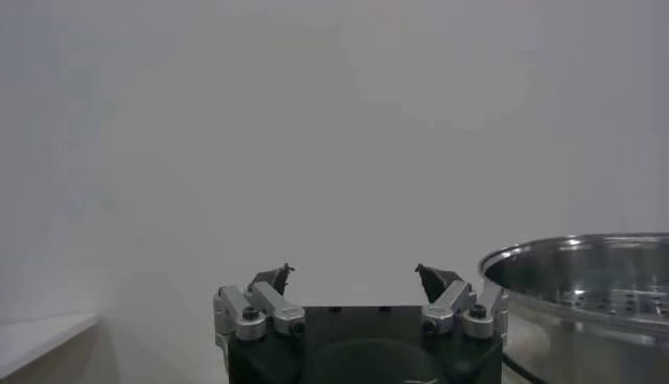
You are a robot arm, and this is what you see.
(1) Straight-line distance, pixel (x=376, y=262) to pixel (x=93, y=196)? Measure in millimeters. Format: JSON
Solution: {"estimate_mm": 514}
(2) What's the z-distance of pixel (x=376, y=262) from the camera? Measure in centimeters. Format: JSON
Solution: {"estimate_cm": 63.1}
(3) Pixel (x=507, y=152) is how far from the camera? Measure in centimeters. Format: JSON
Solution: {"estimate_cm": 62.3}
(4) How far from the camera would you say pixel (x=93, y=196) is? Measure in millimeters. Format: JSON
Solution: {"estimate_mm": 595}
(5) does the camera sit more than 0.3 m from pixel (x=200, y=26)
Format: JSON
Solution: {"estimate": true}
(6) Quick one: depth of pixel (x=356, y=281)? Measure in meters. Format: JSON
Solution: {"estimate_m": 0.633}
